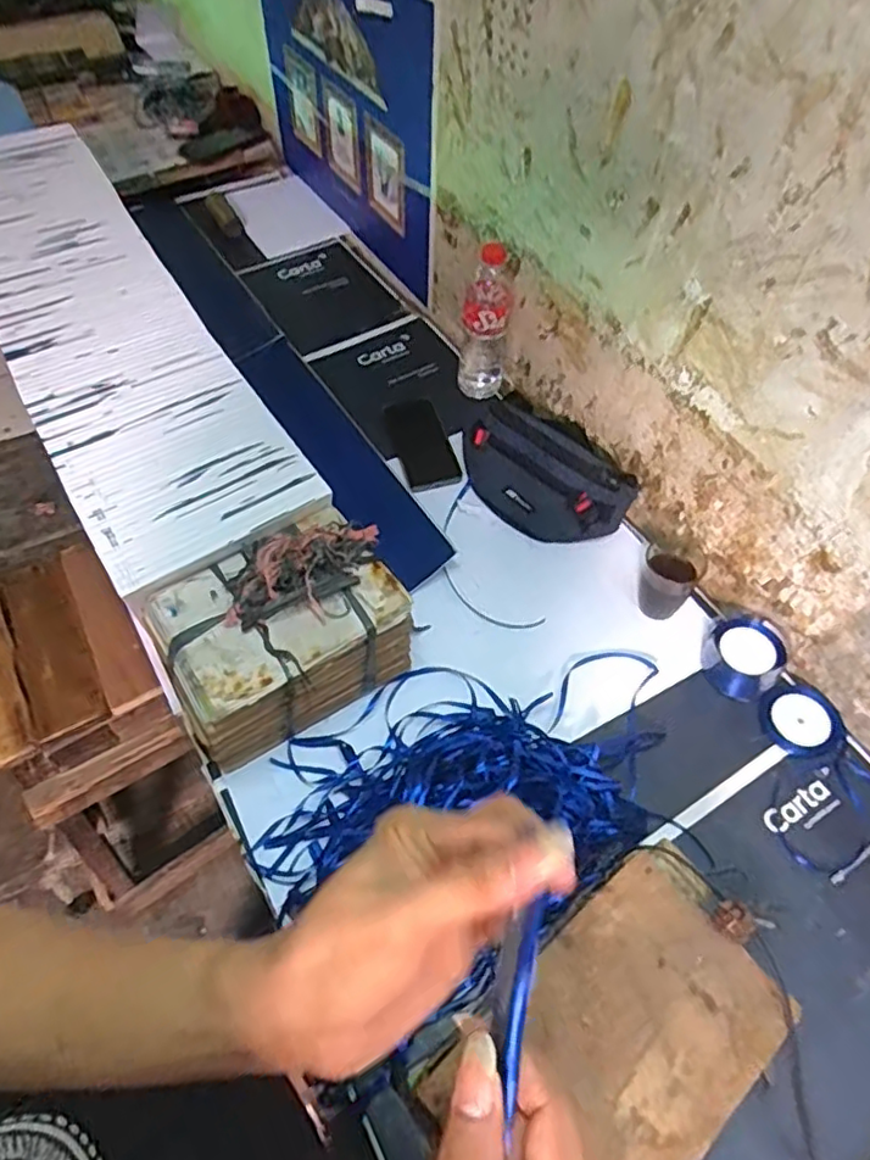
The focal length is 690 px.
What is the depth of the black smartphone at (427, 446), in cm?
100.4
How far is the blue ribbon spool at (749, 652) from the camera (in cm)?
77.7
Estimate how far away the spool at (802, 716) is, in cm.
75.2
